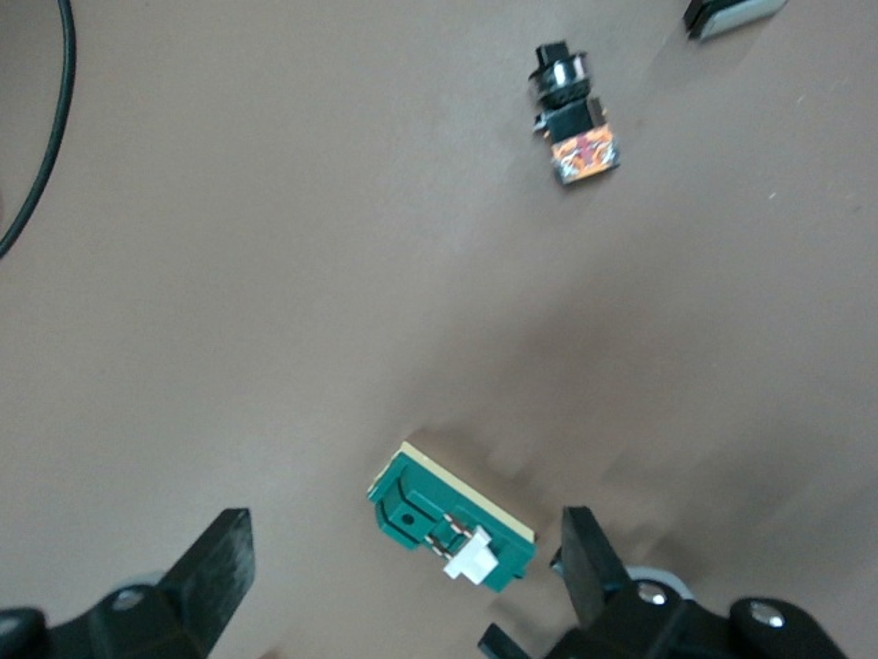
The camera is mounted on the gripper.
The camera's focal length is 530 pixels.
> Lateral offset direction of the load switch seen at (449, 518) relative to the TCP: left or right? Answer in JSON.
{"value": "right"}
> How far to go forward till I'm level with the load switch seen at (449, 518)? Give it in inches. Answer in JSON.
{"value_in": 7}
